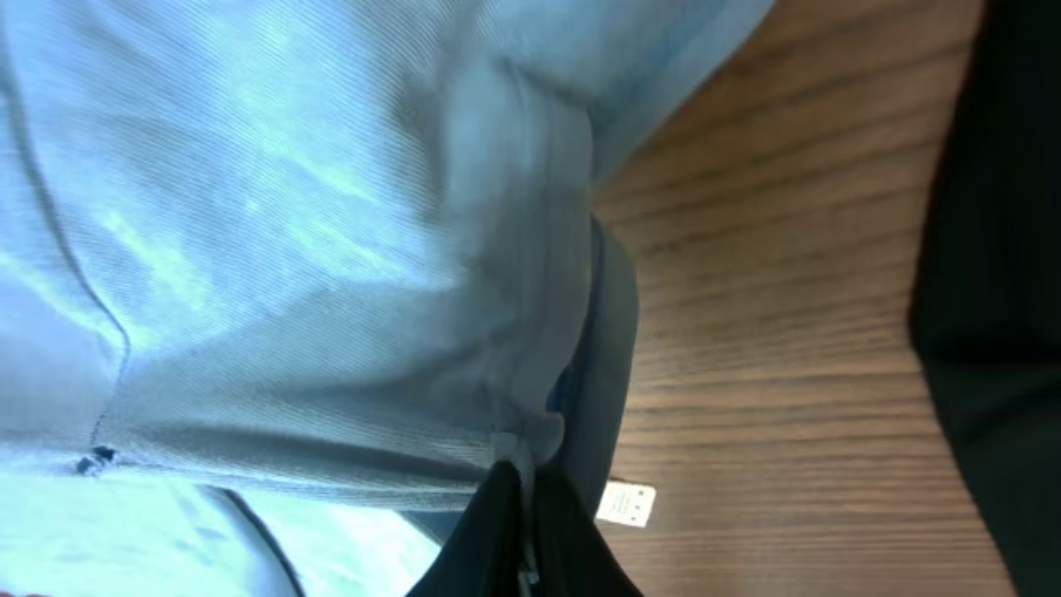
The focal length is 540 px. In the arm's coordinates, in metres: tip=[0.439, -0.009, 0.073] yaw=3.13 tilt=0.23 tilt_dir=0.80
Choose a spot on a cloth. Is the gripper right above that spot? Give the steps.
Cloth: pixel (985, 324)
Going straight down, the gripper lands at: (560, 313)
Offset right in the picture ≈ 0.109 m
Offset up in the picture ≈ -0.002 m
Picture right, in the arm's axes = (cos(yaw), sin(yaw)) = (cos(3.13), sin(3.13)) = (-1.000, 0.012)
Picture up, in the arm's axes = (-sin(yaw), cos(yaw)) = (-0.012, -1.000)
Move = offset right × picture right + offset up × picture up = 0.109 × (-1.000, 0.012) + (-0.002) × (-0.012, -1.000) = (-0.109, 0.003) m
Target = tip + move = (0.439, -0.009) + (-0.109, 0.003) = (0.330, -0.006) m
Length of the move = √((-0.109)² + 0.003²) = 0.109 m
Lined up (within 0.02 m)? 0.109 ≥ 0.02, so no
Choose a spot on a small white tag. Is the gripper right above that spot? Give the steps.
Small white tag: pixel (627, 498)
Going straight down, the gripper lands at: (560, 313)
Offset right in the picture ≈ 0.028 m
Offset up in the picture ≈ -0.102 m
Picture right, in the arm's axes = (cos(yaw), sin(yaw)) = (cos(3.13), sin(3.13)) = (-1.000, 0.012)
Picture up, in the arm's axes = (-sin(yaw), cos(yaw)) = (-0.012, -1.000)
Move = offset right × picture right + offset up × picture up = 0.028 × (-1.000, 0.012) + (-0.102) × (-0.012, -1.000) = (-0.027, 0.102) m
Target = tip + move = (0.439, -0.009) + (-0.027, 0.102) = (0.412, 0.093) m
Length of the move = √((-0.027)² + 0.102²) = 0.106 m
Lined up (within 0.02 m)? 0.106 ≥ 0.02, so no
